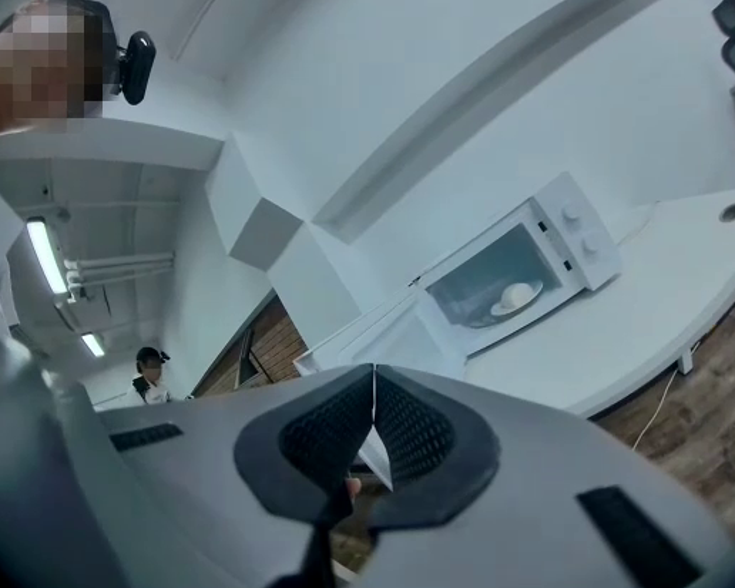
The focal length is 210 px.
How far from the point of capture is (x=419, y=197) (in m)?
0.780

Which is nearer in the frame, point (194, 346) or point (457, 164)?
point (457, 164)

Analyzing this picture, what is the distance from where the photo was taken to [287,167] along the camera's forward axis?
0.883m

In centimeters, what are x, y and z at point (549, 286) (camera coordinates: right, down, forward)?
(42.8, -0.4, 41.2)

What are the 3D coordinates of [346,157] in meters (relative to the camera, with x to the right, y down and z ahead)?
(-0.086, -0.525, 0.723)

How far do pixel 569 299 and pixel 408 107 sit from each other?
76.4 centimetres

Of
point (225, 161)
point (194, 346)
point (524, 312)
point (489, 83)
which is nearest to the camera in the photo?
point (524, 312)

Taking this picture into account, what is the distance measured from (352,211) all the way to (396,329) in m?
0.716

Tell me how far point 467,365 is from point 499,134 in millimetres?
792

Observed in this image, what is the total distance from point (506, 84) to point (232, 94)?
1709 mm

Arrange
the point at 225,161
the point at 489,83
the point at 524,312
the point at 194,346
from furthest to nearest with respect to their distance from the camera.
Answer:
the point at 194,346
the point at 225,161
the point at 489,83
the point at 524,312

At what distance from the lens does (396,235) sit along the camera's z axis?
87.2 centimetres

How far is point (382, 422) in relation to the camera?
0.104 metres

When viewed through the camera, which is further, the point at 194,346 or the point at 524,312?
the point at 194,346

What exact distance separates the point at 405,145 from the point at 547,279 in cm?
70.8

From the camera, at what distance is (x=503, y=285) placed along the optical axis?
1.856 ft

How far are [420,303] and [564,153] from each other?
0.752 m

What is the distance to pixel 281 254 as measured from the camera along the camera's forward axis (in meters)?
0.986

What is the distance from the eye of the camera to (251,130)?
956mm

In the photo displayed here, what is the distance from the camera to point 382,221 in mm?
888

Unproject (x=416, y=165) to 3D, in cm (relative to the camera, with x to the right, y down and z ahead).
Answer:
(19.6, -51.3, 75.0)

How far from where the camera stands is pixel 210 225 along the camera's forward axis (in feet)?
4.687

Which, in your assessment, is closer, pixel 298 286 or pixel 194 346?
pixel 298 286
